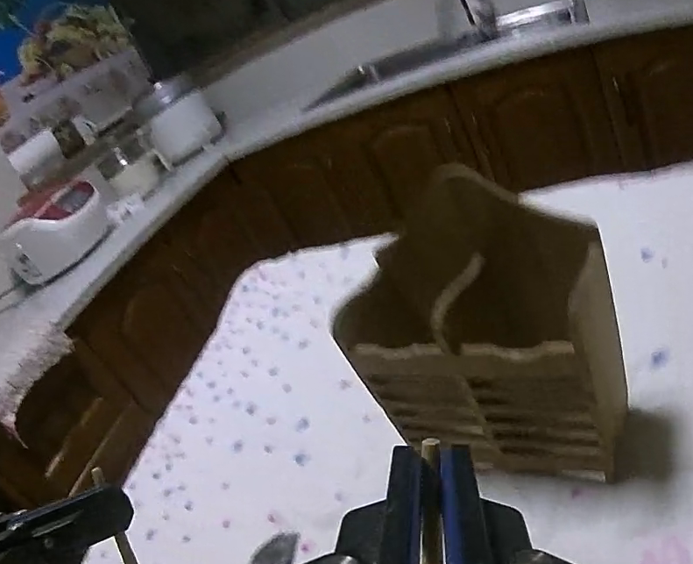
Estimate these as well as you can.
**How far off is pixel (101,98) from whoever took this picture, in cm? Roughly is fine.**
around 200 centimetres

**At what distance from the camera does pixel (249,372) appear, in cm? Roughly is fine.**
around 59 centimetres

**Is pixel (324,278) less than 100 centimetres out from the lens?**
yes

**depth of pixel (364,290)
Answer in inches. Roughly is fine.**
around 13 inches

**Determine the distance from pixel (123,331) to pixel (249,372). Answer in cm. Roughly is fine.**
around 75 centimetres

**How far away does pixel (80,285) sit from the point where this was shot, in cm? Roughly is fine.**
around 118 centimetres

